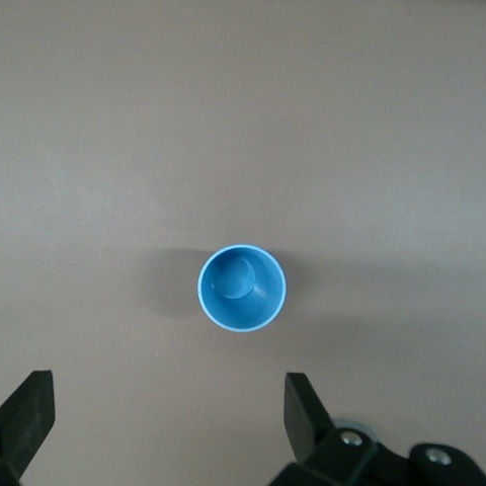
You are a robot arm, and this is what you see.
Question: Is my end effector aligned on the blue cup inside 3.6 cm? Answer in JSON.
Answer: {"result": false}

